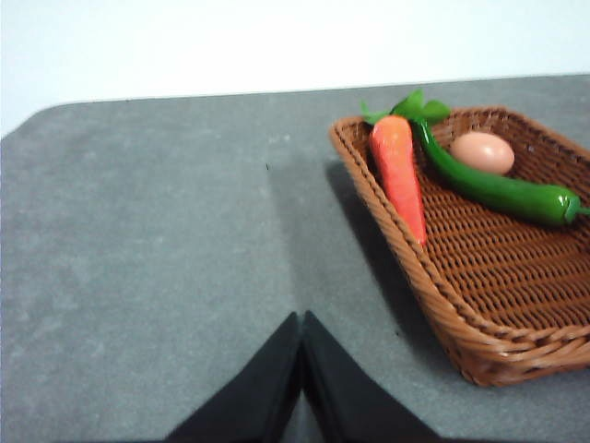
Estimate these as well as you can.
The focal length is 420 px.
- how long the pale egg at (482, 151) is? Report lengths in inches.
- 2.3 in
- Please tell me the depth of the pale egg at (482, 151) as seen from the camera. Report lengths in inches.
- 15.5 in
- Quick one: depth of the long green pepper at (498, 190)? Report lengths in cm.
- 35.5 cm
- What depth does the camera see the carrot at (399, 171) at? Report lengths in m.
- 0.359 m
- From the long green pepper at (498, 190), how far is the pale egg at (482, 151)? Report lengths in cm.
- 5.6 cm
